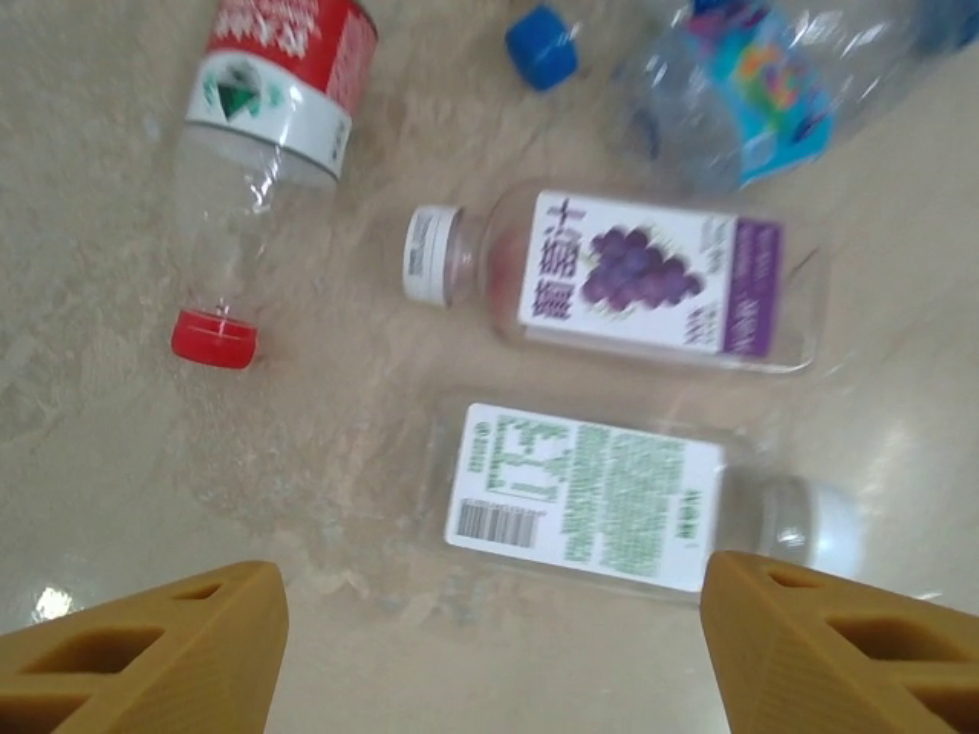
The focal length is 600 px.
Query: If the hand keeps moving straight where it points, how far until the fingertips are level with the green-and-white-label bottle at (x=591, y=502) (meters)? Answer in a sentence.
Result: Depth-wise, along the approach, the green-and-white-label bottle at (x=591, y=502) lies in front of the fingers by 0.102 m.
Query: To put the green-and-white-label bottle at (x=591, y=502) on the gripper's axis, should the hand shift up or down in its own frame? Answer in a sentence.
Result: To aim directly at the green-and-white-label bottle at (x=591, y=502), the end effector must shift, in its own frame, down.
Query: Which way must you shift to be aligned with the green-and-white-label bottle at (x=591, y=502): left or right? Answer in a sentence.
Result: The side of the gripper that the green-and-white-label bottle at (x=591, y=502) is on is the right.
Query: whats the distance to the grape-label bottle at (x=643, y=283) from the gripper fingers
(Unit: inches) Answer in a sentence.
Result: The Euclidean distance from the gripper fingertips to the grape-label bottle at (x=643, y=283) is 6.1 in.
